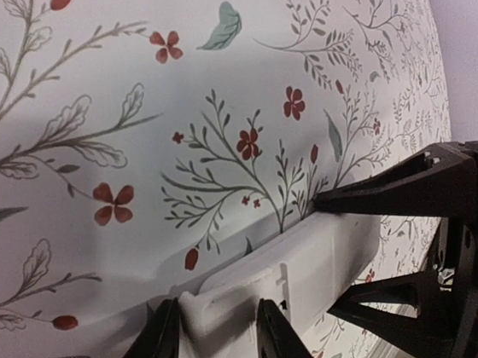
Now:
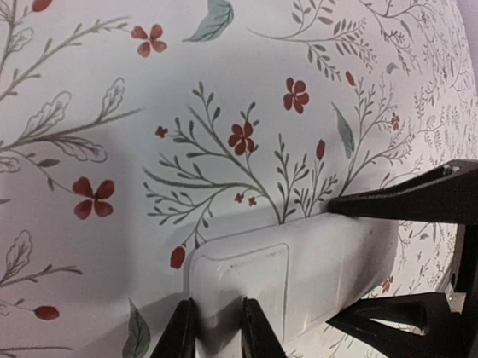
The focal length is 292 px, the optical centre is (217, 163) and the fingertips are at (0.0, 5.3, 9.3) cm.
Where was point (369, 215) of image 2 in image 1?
[355, 211]
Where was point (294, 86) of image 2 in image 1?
[293, 94]
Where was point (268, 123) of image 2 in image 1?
[270, 129]
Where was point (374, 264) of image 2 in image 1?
[361, 255]
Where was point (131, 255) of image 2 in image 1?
[149, 259]
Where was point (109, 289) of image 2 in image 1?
[128, 294]
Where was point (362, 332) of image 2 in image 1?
[358, 319]
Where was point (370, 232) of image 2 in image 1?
[355, 223]
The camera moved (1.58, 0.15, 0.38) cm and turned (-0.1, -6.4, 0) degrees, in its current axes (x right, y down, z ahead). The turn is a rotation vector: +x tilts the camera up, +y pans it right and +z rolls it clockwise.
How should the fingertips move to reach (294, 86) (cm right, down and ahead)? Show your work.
Same point in image 1: (293, 94)
Lens distortion: small
Without the rotation = (293, 94) rotated by (0.1, 6.4, 0) degrees = (329, 91)
Parallax in x = 329 - 294 = 35 px
Pixels from centre = 329 - 217 = 112 px
Depth = (focal length · move right - pixels from centre · move ahead) / parallax = (292 · 1.58 - 112 · 0.38) / 35 = (461.36 - 42.56) / 35 = 418.8 / 35 = 12.0 cm
Right of the camera ≈ 3.3 cm
Down from the camera ≈ -3.3 cm
From the fingertips = (right, down, depth) - fingertips = (3.3, -3.3, 12.0) - (0.0, 5.3, 9.3) = (3.3, -8.6, 2.7) cm
Between the fingers? no
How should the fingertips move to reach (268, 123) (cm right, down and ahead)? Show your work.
Same point in image 1: (270, 129)
Lens distortion: small
Without the rotation = (270, 129) rotated by (0.1, 6.4, 0) degrees = (305, 128)
Parallax in x = 305 - 268 = 37 px
Pixels from centre = 305 - 217 = 88 px
Depth = (focal length · move right - pixels from centre · move ahead) / parallax = (292 · 1.58 - 88 · 0.38) / 37 = (461.36 - 33.44) / 37 = 427.92 / 37 = 11.6 cm
Right of the camera = (x - centre x) · depth / focal length = (268 - 217) · 11.6 / 292 = 2.0 cm
Down from the camera = (y - centre y) · depth / focal length = (123 - 163) · 11.6 / 292 = -1.6 cm
From the fingertips = (right, down, depth) - fingertips = (2.0, -1.6, 11.6) - (0.0, 5.3, 9.3) = (2.0, -6.9, 2.3) cm
Between the fingers? no
